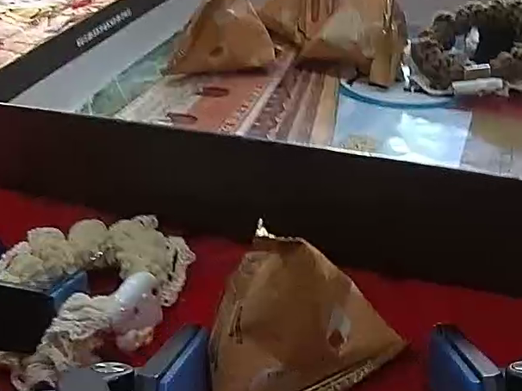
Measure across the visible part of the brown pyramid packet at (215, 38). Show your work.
Physical size ≈ 4.1 cm
Endpoints: (190, 20), (258, 68)
Size in the image = √((258 − 190)² + (68 − 20)²) = 83 px
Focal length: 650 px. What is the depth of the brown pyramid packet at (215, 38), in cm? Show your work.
Distance = focal length × physical size / size in the image = 650 × 4.1 / 83 = 32.1 cm
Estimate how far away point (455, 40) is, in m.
0.306
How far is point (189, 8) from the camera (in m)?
0.383
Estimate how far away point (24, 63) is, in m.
0.270
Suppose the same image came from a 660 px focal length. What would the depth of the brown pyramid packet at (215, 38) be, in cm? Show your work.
Distance = focal length × physical size / size in the image = 660 × 4.1 / 83 = 32.6 cm
